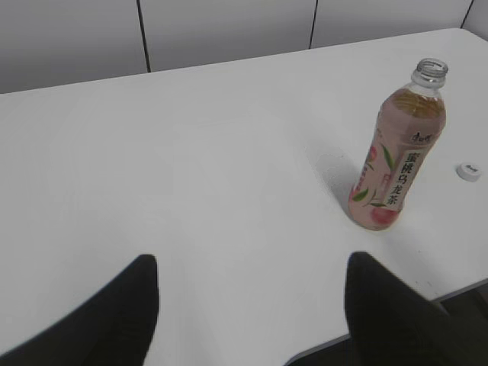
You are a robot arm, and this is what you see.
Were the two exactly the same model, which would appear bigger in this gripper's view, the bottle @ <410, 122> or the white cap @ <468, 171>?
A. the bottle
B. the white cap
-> A
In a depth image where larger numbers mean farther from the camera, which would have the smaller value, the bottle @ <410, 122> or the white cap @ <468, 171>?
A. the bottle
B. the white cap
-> A
